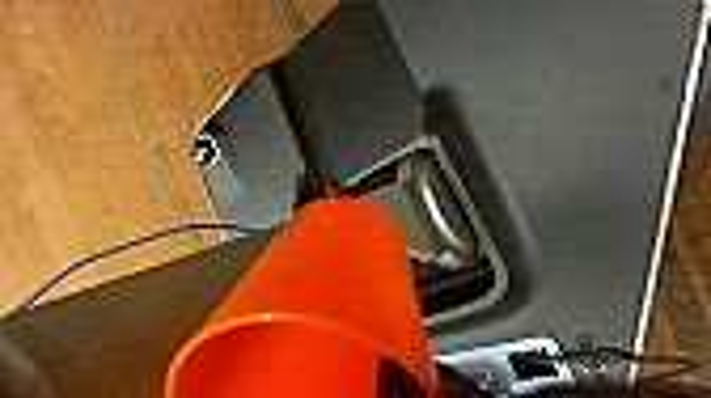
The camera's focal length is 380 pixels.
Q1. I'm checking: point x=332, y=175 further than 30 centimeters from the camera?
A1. yes

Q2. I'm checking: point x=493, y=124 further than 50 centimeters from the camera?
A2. no

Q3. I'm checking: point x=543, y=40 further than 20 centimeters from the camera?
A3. yes

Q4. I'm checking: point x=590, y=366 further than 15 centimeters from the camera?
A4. yes

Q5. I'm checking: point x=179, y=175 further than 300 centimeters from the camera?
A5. no

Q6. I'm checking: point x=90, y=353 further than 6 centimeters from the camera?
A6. yes

